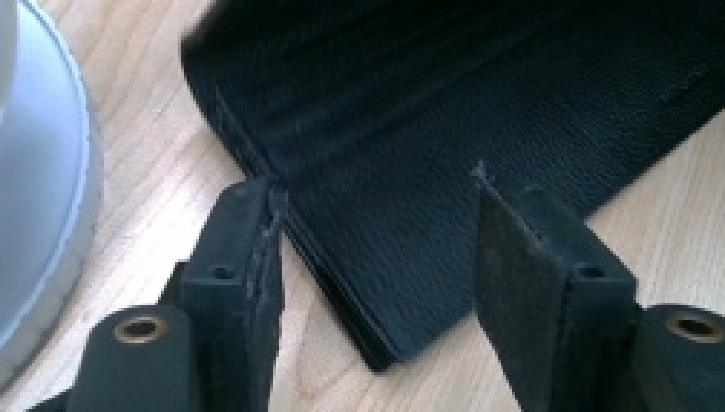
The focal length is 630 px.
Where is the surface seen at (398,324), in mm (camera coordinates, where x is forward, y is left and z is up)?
(162, -9, -30)

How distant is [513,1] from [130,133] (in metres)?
0.134

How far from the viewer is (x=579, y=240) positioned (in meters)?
0.083

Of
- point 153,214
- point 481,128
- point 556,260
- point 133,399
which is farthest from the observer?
point 481,128

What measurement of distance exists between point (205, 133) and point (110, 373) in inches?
5.16

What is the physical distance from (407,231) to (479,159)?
0.034 meters

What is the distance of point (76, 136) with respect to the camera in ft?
0.528

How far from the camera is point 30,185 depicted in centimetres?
15.4

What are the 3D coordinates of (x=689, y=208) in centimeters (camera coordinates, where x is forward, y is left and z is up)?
(20.5, -10.3, -0.1)

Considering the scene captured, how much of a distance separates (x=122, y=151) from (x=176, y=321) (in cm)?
12.2

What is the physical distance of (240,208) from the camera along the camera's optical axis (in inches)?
3.57

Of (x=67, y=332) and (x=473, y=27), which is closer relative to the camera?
(x=67, y=332)

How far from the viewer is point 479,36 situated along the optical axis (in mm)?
206

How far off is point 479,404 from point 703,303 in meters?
0.077

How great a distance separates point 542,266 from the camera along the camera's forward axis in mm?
82

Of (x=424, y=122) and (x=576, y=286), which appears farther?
(x=424, y=122)

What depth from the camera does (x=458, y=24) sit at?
0.206 metres

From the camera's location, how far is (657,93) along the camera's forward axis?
21.4 centimetres

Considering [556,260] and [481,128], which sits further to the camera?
[481,128]

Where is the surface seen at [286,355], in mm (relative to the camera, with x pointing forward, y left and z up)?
(161, 20, -39)

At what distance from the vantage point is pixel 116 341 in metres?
0.066

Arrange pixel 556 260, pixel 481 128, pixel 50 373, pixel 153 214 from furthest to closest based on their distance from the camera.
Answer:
pixel 481 128 > pixel 153 214 > pixel 50 373 > pixel 556 260

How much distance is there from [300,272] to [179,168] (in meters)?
0.047
